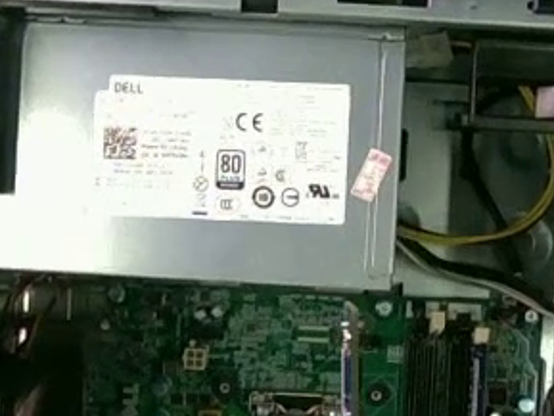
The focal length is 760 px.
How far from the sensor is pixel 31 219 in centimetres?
23.5

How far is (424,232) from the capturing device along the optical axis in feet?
1.147

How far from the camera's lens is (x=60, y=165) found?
0.774ft

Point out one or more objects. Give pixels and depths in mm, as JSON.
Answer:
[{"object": "power supply", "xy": [202, 161], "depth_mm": 235}]

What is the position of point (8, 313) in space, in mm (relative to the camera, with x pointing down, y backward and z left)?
(43, -311, 109)

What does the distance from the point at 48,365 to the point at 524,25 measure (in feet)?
0.708

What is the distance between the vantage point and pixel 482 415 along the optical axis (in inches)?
13.29

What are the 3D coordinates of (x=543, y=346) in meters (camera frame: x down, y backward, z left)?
(0.070, -0.375, -0.135)

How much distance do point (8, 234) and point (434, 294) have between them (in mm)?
216

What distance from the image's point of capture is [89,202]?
235 millimetres

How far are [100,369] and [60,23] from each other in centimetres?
19.3

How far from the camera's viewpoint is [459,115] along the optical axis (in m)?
0.385

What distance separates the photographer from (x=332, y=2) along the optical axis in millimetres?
227

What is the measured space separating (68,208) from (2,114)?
0.034 meters

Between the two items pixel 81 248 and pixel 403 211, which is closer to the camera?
pixel 81 248

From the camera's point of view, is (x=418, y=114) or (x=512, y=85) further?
(x=418, y=114)

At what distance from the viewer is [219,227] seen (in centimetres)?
23.3

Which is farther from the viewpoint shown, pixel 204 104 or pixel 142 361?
pixel 142 361
